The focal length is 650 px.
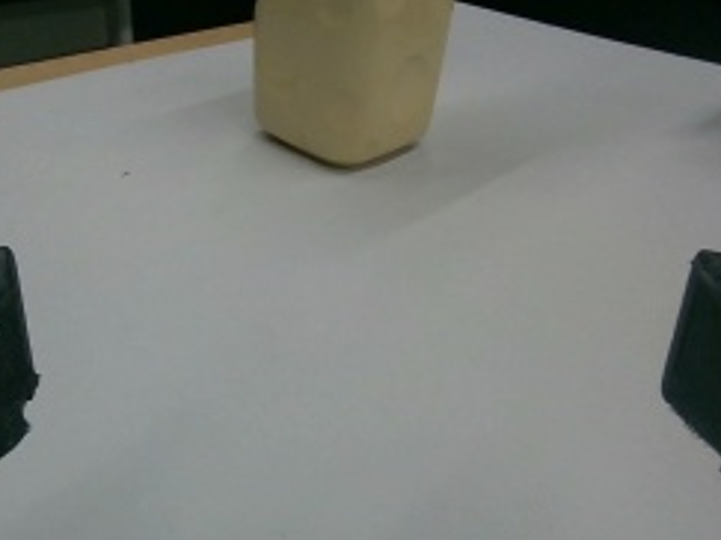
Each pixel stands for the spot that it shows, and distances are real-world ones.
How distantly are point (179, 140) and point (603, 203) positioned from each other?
23.3 centimetres

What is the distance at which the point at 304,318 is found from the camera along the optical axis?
24.2 cm

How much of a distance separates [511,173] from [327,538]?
254 mm

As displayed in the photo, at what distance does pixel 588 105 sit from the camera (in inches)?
18.72

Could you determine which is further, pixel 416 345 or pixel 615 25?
pixel 615 25

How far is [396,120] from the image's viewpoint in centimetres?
34.6

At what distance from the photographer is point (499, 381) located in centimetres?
22.7

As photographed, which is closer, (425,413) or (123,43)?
(425,413)

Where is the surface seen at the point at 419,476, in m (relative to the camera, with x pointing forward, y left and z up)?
(0.188, -0.017, -0.060)

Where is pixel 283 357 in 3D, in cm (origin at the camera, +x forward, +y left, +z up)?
(22.3, 2.7, -3.1)

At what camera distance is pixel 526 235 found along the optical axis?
314 mm

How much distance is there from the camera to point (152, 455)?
18.1 cm

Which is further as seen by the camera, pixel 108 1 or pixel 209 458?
pixel 108 1

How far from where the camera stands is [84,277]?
24.7 cm

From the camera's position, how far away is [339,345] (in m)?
0.232

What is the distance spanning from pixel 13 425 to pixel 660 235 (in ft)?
1.048

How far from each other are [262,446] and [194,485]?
2.4 cm
